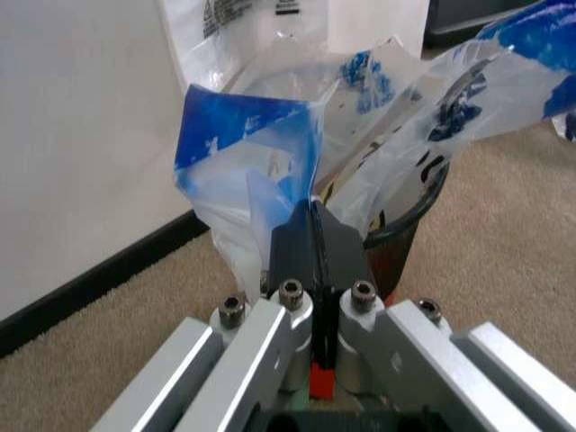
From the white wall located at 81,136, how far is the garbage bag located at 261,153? Best guess: 404 millimeters.
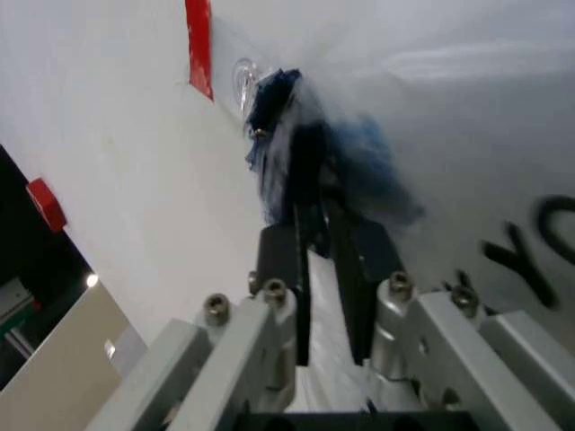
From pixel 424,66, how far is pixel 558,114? Best guess: 46 millimeters.
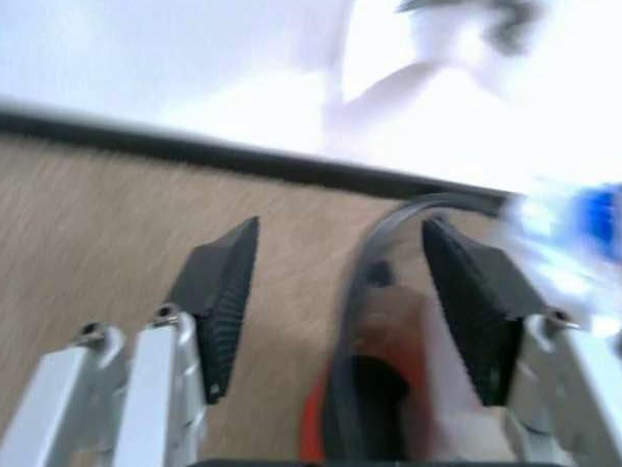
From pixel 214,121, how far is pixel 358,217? Best guess: 267 millimeters.
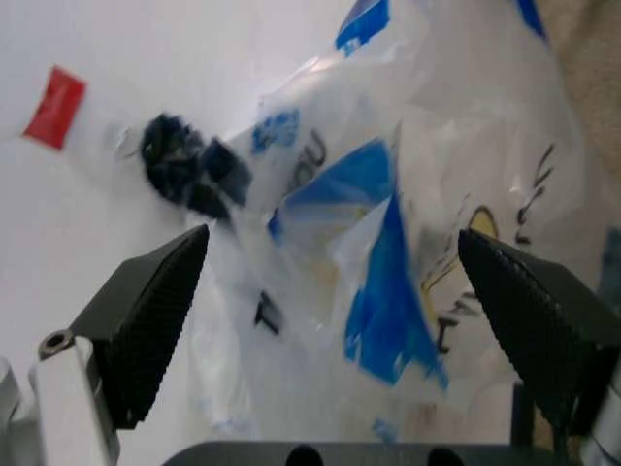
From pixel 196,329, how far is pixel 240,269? Best guess: 59 millimeters.
